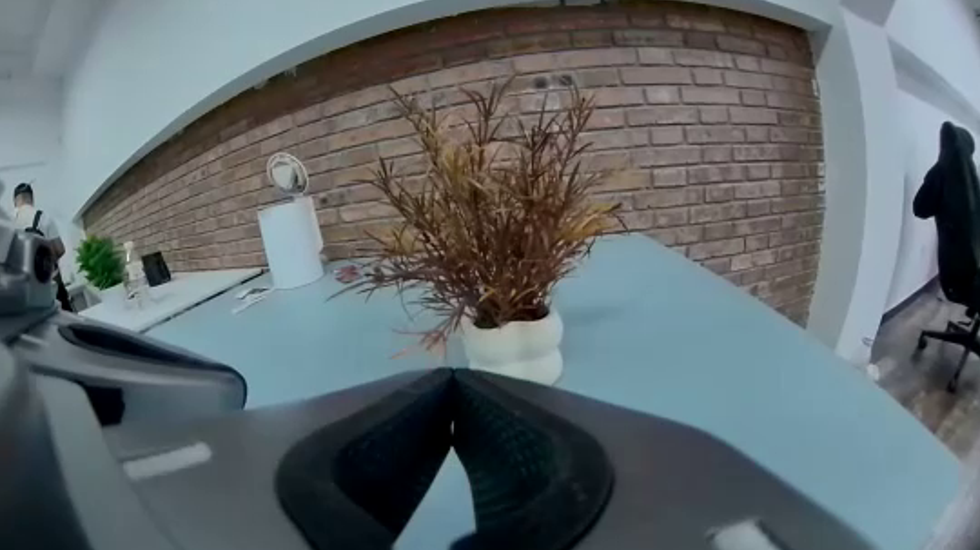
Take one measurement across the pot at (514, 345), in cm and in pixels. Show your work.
True size ~ 8.7 cm
Opposite edges: (461, 347), (559, 347)
Apparent size = 559 - 461 = 98 px
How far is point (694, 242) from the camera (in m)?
0.656
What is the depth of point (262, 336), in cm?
39.3
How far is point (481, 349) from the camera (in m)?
0.222
